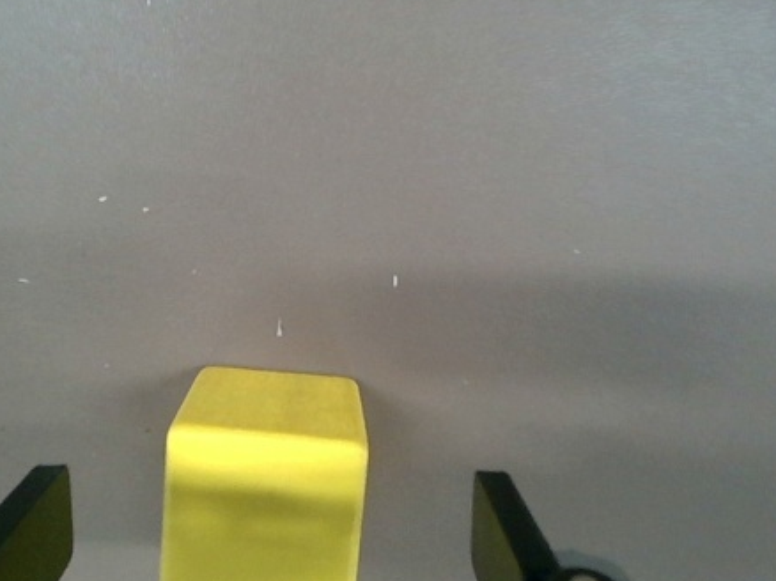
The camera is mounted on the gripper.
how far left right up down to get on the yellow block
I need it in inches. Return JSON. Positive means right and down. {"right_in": -0.1, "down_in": 0.1}
